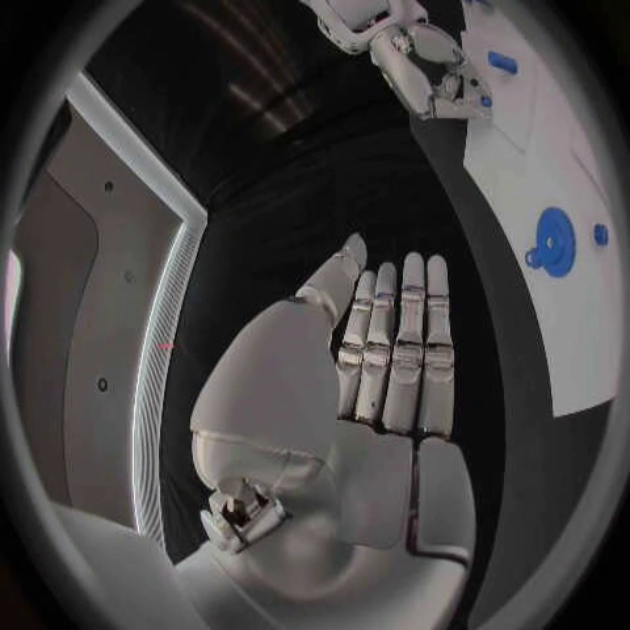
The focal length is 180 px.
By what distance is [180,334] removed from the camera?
1.227 m

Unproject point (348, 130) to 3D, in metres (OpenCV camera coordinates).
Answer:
(0.211, -1.001, 0.951)

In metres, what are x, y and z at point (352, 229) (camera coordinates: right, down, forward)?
(0.171, -0.337, 0.823)

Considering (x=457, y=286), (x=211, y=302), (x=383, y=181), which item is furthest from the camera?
(x=211, y=302)

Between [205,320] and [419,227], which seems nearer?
[419,227]

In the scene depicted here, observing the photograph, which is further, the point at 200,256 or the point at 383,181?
the point at 200,256

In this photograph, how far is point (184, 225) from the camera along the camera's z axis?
130.5 cm

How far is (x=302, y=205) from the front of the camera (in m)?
1.007

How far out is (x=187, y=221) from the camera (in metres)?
1.326

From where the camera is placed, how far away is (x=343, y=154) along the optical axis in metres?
0.997

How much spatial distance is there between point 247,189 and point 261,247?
688mm

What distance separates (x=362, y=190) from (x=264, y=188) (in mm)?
817

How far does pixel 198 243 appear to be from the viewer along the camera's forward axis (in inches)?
57.58

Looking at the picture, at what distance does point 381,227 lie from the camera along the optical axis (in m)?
0.763

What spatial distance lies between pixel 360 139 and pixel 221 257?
4.017 feet

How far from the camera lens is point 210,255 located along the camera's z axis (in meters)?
1.314

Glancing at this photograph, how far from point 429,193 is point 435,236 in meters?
0.218

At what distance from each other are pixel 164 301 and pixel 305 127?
1.538 metres

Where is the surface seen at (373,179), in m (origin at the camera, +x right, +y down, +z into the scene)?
(0.310, -0.603, 0.850)

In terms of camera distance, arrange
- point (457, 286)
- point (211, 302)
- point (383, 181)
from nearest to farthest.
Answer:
point (457, 286) → point (383, 181) → point (211, 302)

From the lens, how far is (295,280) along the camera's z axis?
0.874 meters

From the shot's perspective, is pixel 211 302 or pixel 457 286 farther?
pixel 211 302

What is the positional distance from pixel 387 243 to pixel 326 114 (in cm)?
86.2
